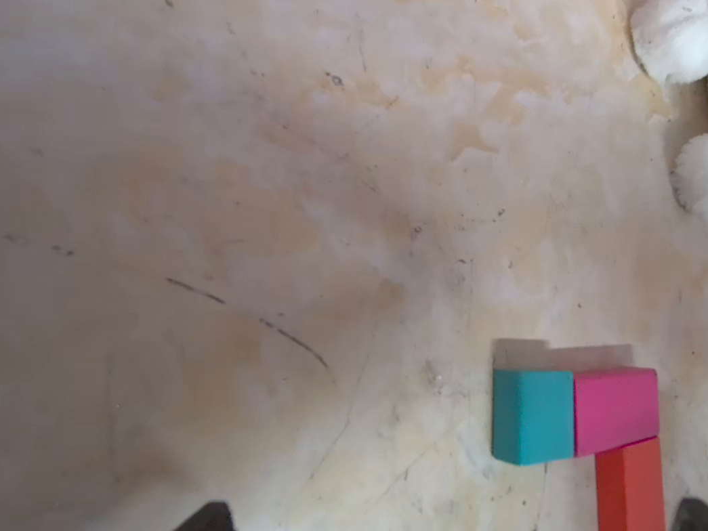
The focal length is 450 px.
> Compare the depth of the surface at (x=276, y=492) and the surface at (x=487, y=229); which is closer to the camera?
Options: the surface at (x=487, y=229) | the surface at (x=276, y=492)
the surface at (x=276, y=492)
> Looking at this photo, what's the depth of the surface at (x=254, y=48)?
Options: 1.9 inches | 3.2 inches | 5.4 inches
5.4 inches
> From this vantage point, how far off is the surface at (x=263, y=364)?
Options: 5.1 inches | 3.4 inches
5.1 inches
> i need the depth for the surface at (x=183, y=226)
Options: 8.6 inches | 2.8 inches | 4.9 inches | 1.6 inches
4.9 inches
